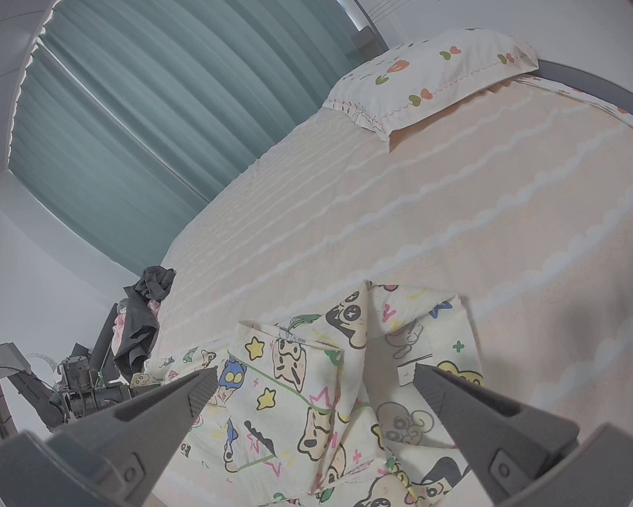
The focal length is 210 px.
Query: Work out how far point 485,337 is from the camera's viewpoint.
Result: 0.116m
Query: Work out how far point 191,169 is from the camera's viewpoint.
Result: 1.464m
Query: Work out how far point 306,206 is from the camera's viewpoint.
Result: 0.389m
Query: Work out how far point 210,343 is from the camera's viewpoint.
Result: 0.301m
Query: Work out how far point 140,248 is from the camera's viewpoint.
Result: 1.898m
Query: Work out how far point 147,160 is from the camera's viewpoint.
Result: 1.330m
